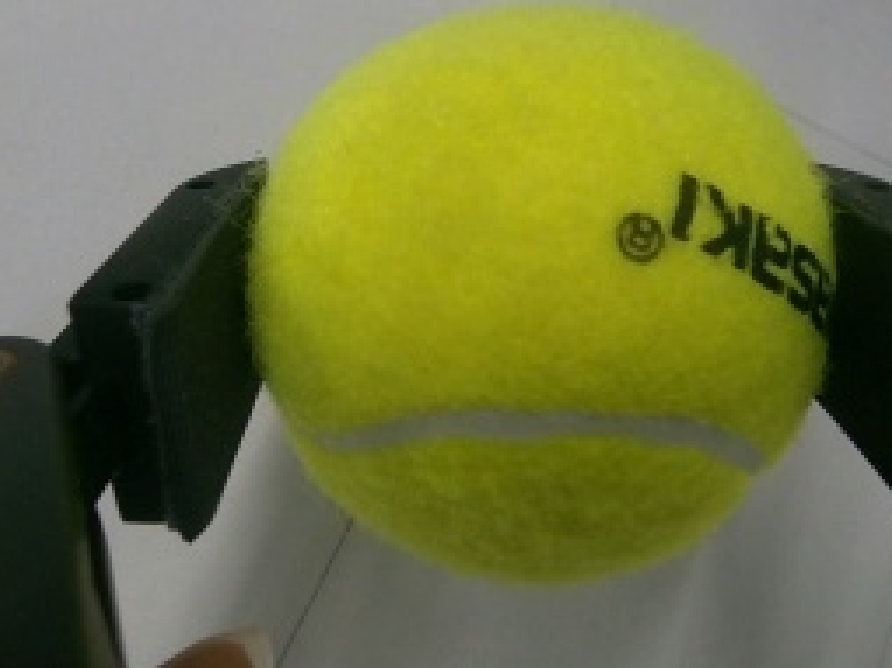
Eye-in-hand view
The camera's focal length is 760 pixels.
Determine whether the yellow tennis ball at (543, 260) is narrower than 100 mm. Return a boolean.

True

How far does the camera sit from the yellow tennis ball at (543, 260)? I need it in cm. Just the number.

7.5

